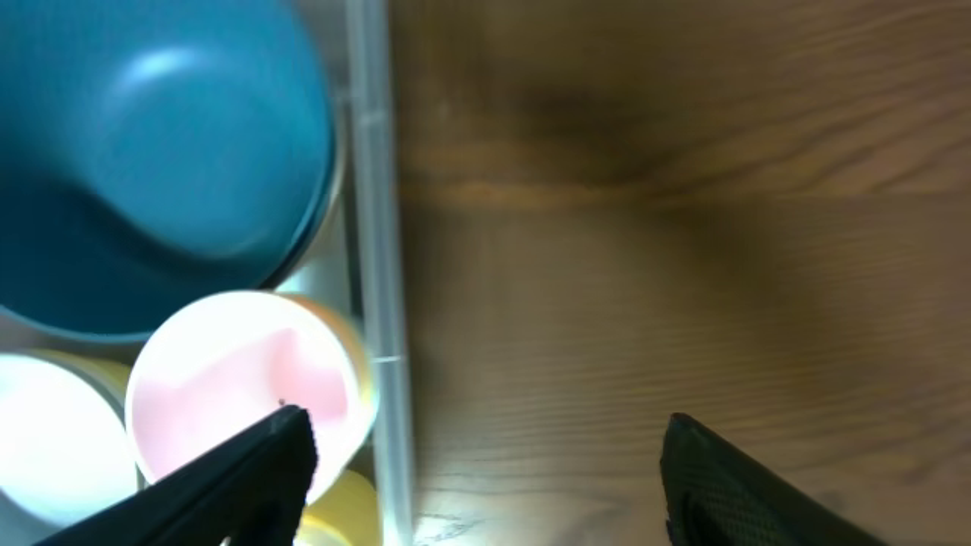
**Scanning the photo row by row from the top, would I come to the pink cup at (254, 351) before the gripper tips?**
Yes.

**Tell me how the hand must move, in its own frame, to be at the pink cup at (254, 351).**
8.9 cm left / 3.6 cm down / 8.8 cm forward.

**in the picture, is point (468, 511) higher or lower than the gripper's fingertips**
Lower.

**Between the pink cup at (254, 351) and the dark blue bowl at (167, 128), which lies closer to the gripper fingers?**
The pink cup.

